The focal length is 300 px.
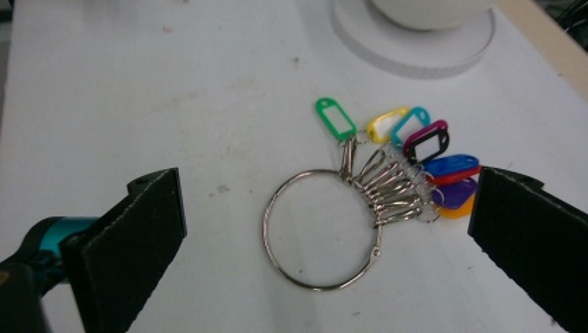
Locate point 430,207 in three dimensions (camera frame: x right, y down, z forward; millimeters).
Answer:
(103, 31, 227)

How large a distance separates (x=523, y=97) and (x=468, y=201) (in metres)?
0.141

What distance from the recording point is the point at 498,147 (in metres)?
0.255

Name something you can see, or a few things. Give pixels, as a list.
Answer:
- key ring [322, 229]

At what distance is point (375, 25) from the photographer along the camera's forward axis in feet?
0.982

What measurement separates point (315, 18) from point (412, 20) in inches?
3.96

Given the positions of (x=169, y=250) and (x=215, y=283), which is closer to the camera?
(x=169, y=250)

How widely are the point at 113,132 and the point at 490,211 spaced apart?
10.50 inches

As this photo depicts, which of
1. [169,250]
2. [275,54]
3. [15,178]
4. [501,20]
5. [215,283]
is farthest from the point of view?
[501,20]

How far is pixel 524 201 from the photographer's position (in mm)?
75

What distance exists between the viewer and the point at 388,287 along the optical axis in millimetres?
203

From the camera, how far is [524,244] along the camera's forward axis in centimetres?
7.5

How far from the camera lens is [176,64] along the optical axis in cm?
28.5

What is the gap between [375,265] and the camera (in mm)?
209

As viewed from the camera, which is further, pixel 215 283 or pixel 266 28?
pixel 266 28

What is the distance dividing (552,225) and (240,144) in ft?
0.688

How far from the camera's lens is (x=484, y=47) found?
0.951 feet

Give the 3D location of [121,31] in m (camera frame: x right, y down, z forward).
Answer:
(-0.175, -0.137, 0.303)
